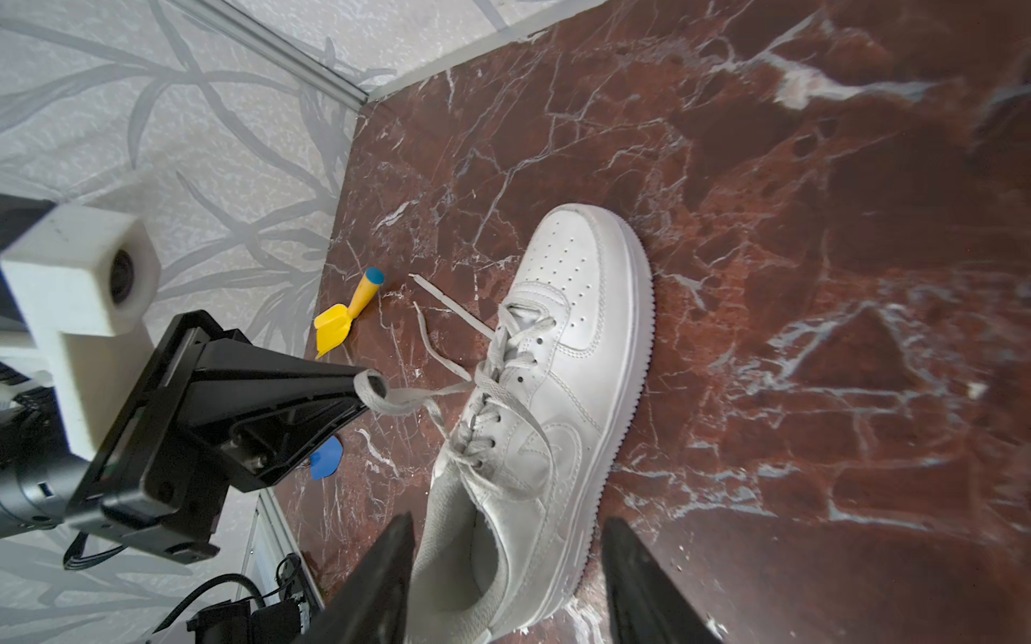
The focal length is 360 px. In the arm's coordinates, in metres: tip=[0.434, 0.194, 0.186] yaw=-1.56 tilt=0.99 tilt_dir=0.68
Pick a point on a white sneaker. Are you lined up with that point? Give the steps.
White sneaker: at (528, 454)
Where the gripper would land if lowered vertically: (698, 466)
Gap right in the image ≈ -0.068 m
Gap up in the image ≈ 0.008 m
Image right, in the arm's axes = (cos(yaw), sin(yaw)) = (cos(-1.56), sin(-1.56)) = (0.011, -1.000)
Image up, in the arm's axes = (-sin(yaw), cos(yaw)) = (1.000, 0.011)
Move = gap right × image right + gap up × image up = -0.068 × (0.011, -1.000) + 0.008 × (1.000, 0.011) = (0.007, 0.068) m
Target = tip + move = (0.434, 0.194) + (0.007, 0.068) = (0.441, 0.262) m
Distance to move = √(0.007² + 0.068²) = 0.068 m
Lined up (within 0.02 m)? 0.068 ≥ 0.02, so no
